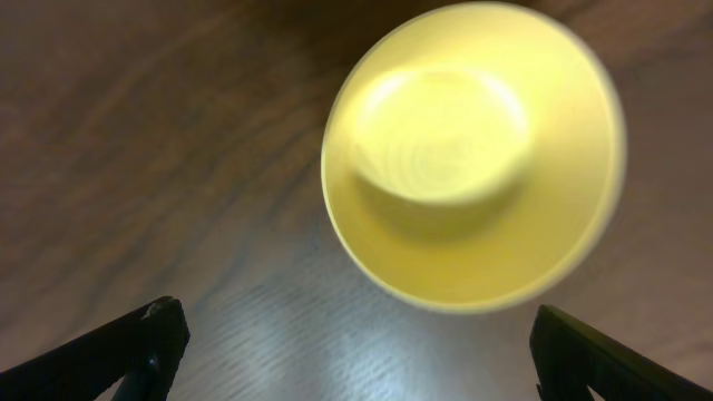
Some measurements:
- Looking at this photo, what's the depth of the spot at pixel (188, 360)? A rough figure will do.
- Approximately 19cm
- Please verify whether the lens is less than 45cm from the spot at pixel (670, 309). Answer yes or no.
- Yes
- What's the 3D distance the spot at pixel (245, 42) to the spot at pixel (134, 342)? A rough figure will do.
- Approximately 13cm
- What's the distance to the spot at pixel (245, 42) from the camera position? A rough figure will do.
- Approximately 16cm
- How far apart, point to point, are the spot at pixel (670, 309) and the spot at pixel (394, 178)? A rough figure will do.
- Approximately 18cm
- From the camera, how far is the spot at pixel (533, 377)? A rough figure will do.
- Approximately 21cm
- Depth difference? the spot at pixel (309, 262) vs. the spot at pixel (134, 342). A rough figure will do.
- Approximately 11cm
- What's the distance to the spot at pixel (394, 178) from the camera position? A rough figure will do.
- Approximately 18cm
